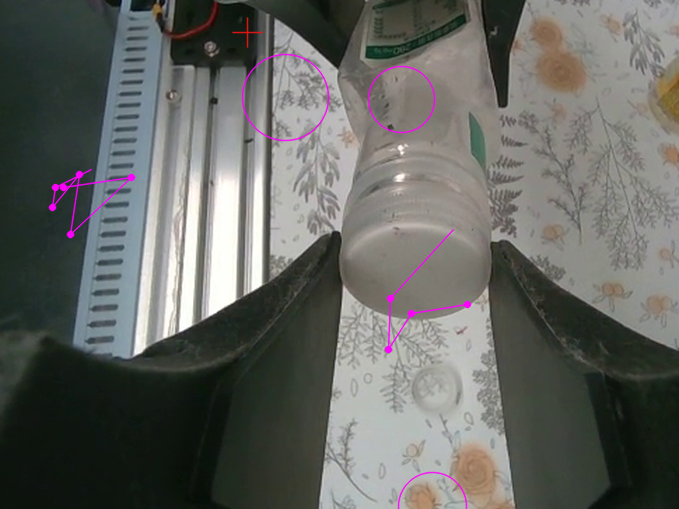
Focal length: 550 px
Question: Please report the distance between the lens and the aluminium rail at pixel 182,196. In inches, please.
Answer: About 16.7 inches.

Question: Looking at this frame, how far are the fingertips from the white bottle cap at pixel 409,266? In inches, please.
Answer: 0.6 inches, roughly.

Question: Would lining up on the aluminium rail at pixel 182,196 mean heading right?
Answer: No

